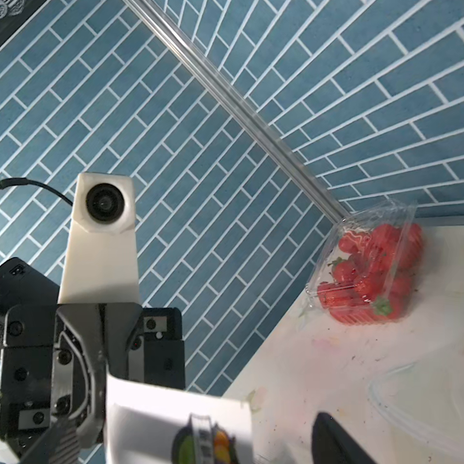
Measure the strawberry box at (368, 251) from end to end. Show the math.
Actual size ≈ 20.3 cm
Edge pixels: (350, 324), (381, 204)
Size in pixels = √((381 − 350)² + (324 − 204)²) = 124 px
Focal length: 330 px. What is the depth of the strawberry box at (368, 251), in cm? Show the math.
Depth = focal length × actual size / size in pixels = 330 × 20.3 / 124 = 54.0 cm
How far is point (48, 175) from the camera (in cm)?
70.7
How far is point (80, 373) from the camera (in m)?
0.155
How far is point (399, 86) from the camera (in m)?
0.452
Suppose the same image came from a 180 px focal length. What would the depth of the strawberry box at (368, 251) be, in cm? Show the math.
Depth = focal length × actual size / size in pixels = 180 × 20.3 / 124 = 29.5 cm
